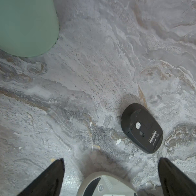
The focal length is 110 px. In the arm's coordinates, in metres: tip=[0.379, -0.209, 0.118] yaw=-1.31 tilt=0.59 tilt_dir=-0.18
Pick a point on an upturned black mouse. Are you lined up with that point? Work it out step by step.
Upturned black mouse: at (142, 126)
Where the gripper would land: (94, 134)
Error right in the image ≈ 0.076 m
Error up in the image ≈ 0.015 m
Image right, in the arm's axes = (cos(yaw), sin(yaw)) = (cos(-1.31), sin(-1.31)) = (0.258, -0.966)
Image up, in the arm's axes = (-sin(yaw), cos(yaw)) = (0.966, 0.258)
Move = error right * image right + error up * image up = 0.076 * (0.258, -0.966) + 0.015 * (0.966, 0.258) = (0.034, -0.070) m
Goal = tip + move = (0.379, -0.209) + (0.034, -0.070) = (0.413, -0.279) m
Distance to move = sqrt(0.034^2 + (-0.070)^2) = 0.078 m
Lined up (within 0.02 m)? 0.078 >= 0.02, so no
